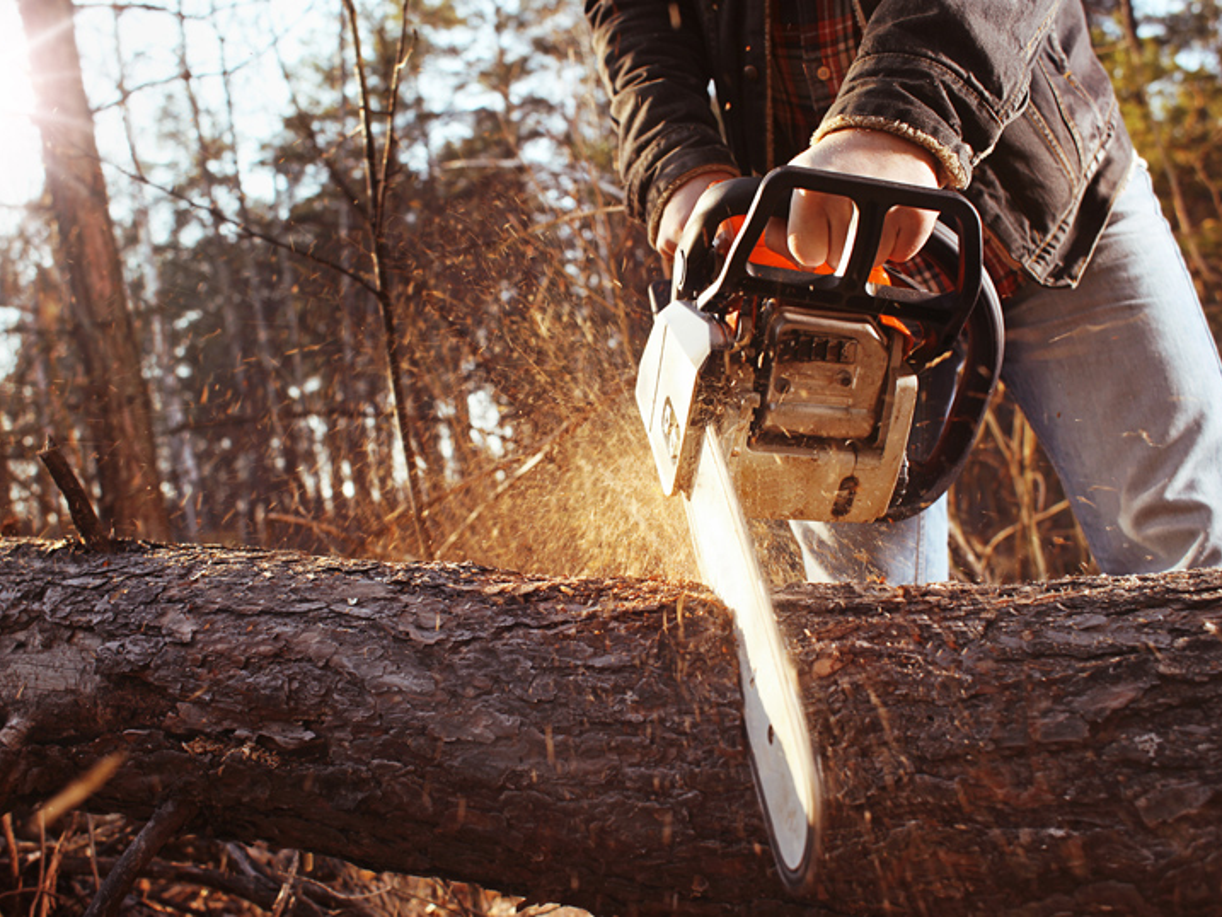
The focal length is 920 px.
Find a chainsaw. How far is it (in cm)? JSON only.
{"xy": [810, 418], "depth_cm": 75.1}
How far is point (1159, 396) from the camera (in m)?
0.87
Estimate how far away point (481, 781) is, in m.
0.68
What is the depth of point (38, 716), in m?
0.78
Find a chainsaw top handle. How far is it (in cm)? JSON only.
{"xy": [859, 265], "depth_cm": 69.0}
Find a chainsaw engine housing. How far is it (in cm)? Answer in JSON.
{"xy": [824, 418], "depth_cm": 75.5}
